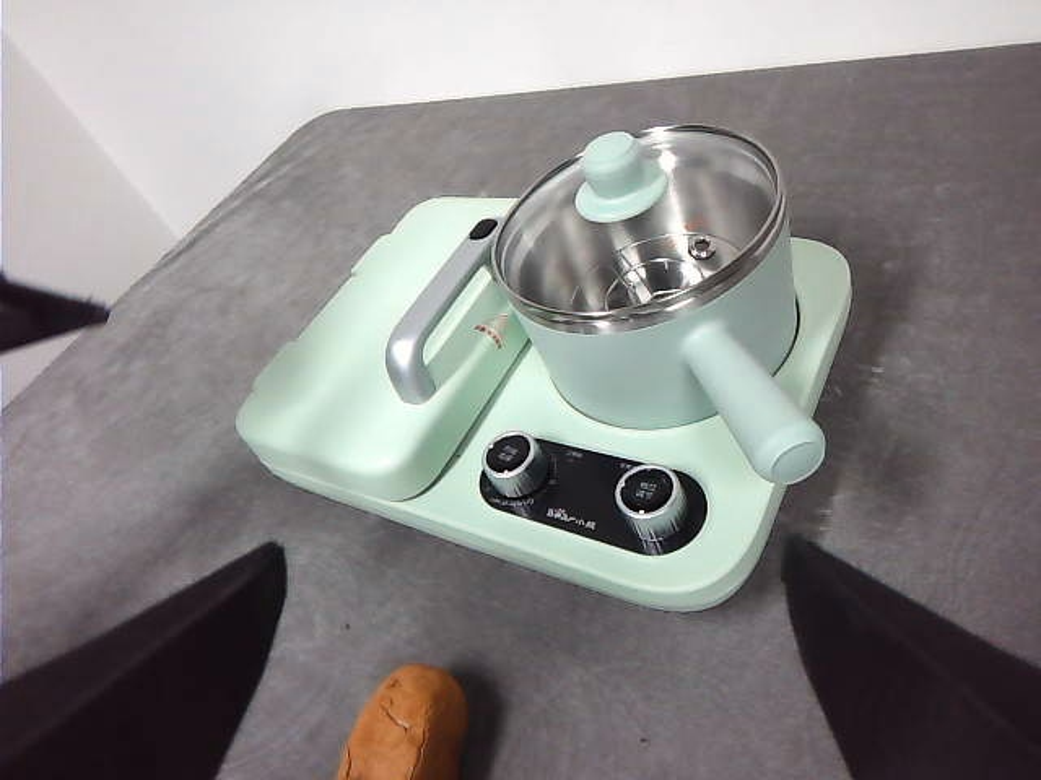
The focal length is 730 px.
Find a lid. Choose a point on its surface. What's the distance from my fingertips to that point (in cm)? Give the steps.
Where the fingertips would meet: pixel (539, 563), depth ≈ 12.3 cm
Lid: pixel (644, 226), depth ≈ 37.3 cm
Ahead = object depth − fingertip depth = 37.3 − 12.3 = 25.0 cm
Right of the fingertips ≈ 5.6 cm
Down from the fingertips ≈ -11.2 cm
Distance = √(ahead² + right² + down²) = √(25.0² + 5.6² + (-11.2)²) = 28.0 cm
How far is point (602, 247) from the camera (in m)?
0.395
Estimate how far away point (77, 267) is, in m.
1.228
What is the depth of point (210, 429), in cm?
64.5
